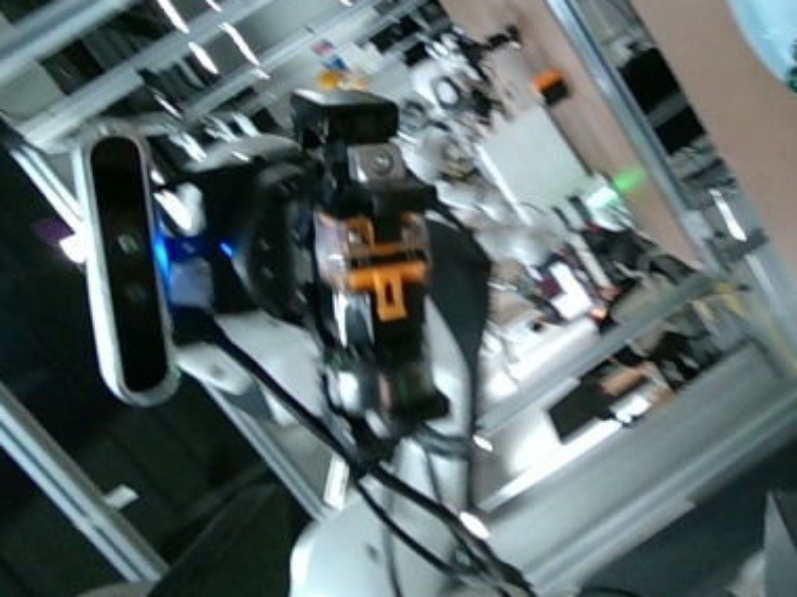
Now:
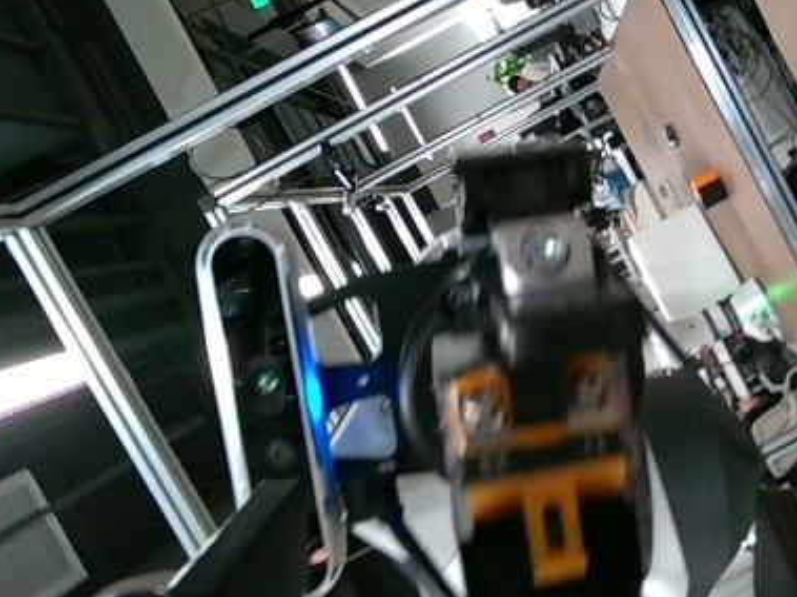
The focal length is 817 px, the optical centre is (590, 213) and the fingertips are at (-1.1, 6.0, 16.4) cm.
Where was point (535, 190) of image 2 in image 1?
[368, 127]
